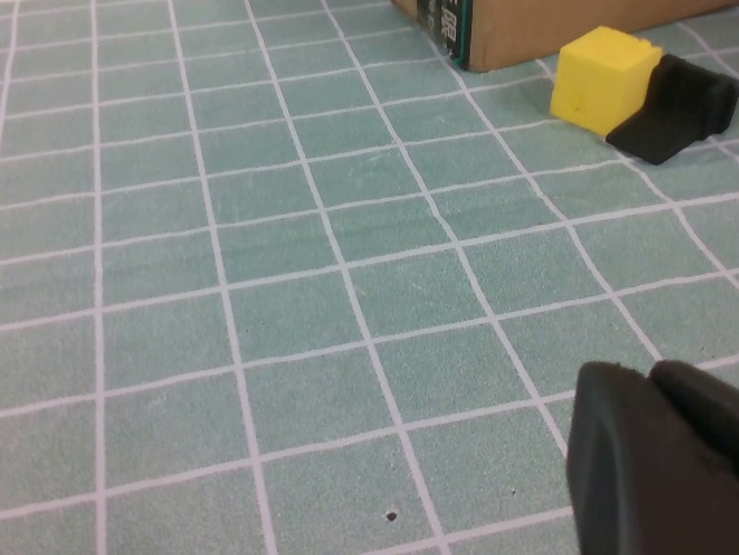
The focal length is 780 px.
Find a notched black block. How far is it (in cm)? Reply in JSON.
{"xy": [690, 107], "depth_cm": 37.9}
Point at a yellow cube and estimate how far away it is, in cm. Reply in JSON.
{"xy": [605, 68], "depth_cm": 37.8}
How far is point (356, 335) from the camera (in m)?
0.299
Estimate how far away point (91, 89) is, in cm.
47.0
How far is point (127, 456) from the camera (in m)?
0.264
